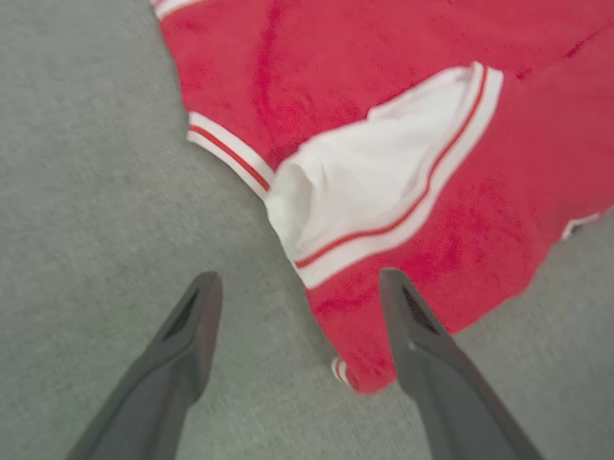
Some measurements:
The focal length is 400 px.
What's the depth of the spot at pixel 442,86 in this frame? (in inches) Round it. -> 8 in from the camera.
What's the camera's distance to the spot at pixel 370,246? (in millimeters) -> Approximately 186 mm.
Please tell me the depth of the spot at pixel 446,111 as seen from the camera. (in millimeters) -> 205 mm, roughly.
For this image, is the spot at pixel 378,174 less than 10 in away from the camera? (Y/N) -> Y.
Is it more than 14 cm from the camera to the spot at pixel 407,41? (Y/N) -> Y.
